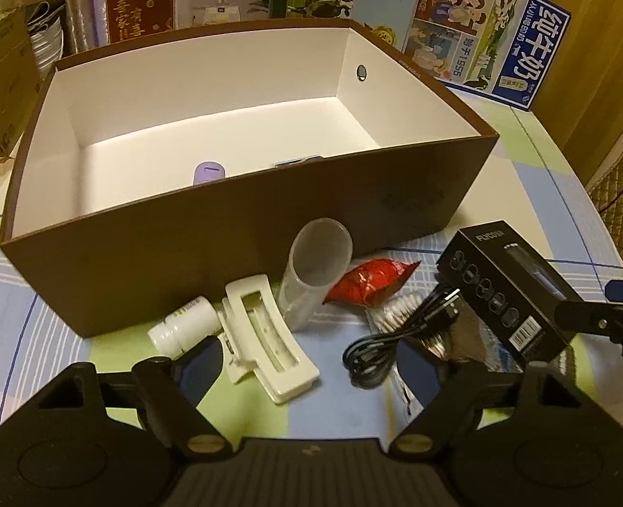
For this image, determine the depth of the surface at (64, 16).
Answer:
92.5 cm.
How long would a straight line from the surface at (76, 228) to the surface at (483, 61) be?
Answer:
62.4 cm.
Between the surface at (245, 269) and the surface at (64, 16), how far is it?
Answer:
152.1 cm.
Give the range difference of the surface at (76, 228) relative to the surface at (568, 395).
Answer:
7.9 cm.
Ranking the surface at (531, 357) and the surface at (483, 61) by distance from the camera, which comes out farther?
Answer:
The surface at (483, 61).
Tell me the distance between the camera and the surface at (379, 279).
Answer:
23.1 cm.
